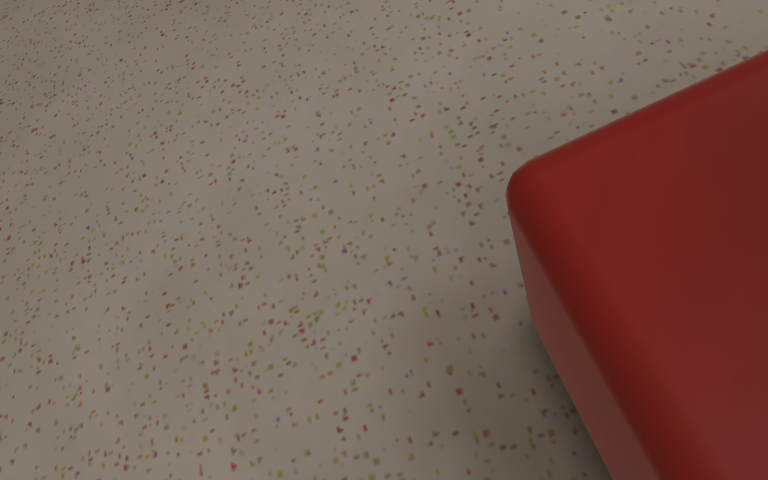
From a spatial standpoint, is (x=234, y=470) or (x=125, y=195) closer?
(x=234, y=470)

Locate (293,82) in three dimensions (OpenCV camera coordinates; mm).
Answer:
(-172, -299, 1054)

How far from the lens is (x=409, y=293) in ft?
2.586

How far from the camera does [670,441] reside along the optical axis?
31.8 centimetres

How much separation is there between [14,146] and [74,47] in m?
0.288

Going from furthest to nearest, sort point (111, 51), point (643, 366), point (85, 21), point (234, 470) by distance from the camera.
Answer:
point (85, 21) > point (111, 51) > point (234, 470) > point (643, 366)

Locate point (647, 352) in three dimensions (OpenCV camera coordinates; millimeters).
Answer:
(160, 68, 338)

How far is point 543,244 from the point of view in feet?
1.311

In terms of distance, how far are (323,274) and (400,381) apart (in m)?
0.208

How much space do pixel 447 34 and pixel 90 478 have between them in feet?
3.002

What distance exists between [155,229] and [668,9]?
93.0cm

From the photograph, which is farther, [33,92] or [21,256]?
[33,92]

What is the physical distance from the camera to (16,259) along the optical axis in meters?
1.066

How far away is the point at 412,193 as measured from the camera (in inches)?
33.93

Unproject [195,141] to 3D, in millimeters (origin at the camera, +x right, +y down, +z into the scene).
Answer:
(-361, -189, 1063)

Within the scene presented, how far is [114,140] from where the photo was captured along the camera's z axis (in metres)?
1.137

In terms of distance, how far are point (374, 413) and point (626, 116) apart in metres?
0.484

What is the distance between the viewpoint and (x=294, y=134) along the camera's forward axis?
993mm

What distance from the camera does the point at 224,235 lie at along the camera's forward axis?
938 mm

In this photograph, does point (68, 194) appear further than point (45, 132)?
No

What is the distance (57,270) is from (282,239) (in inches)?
17.97

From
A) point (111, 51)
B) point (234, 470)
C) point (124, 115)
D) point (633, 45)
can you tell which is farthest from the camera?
point (111, 51)

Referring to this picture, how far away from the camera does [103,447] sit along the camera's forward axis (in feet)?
2.709
